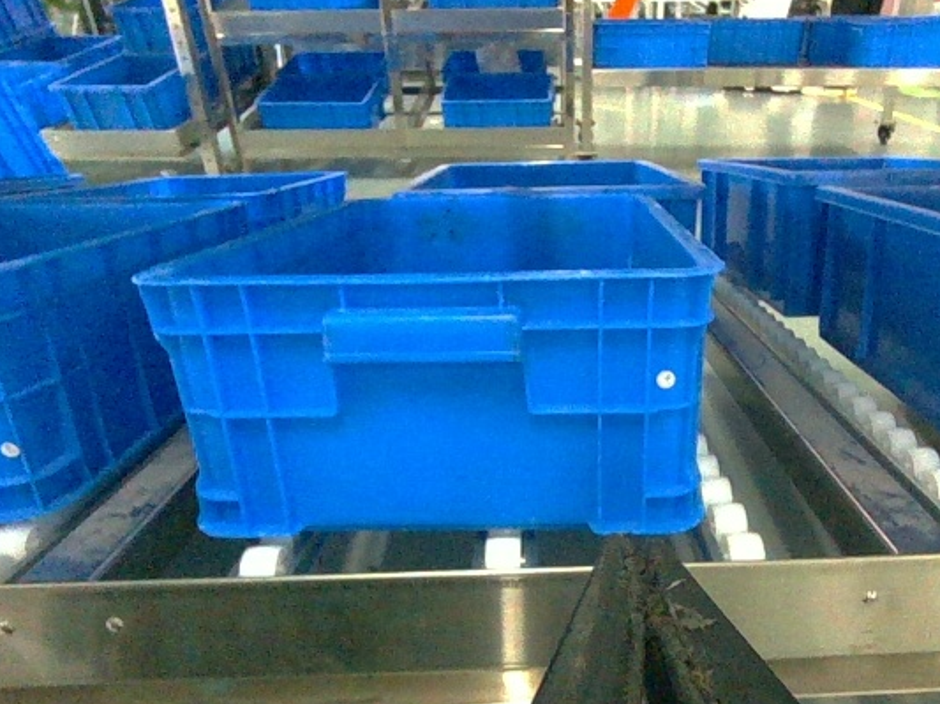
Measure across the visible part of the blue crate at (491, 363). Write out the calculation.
Physical span ≈ 29.4 cm
Edges: (174, 368), (700, 361)
Span in the image = √((700 − 174)² + (368 − 361)²) = 526 px
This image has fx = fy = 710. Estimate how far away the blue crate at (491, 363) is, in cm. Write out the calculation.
Depth = focal length × physical span ÷ span in the image = 710 × 29.4 ÷ 526 = 39.7 cm
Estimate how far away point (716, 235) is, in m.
1.133
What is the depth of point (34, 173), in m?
1.089
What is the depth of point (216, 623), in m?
0.380
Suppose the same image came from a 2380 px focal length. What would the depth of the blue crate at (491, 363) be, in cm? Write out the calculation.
Depth = focal length × physical span ÷ span in the image = 2380 × 29.4 ÷ 526 = 133.0 cm
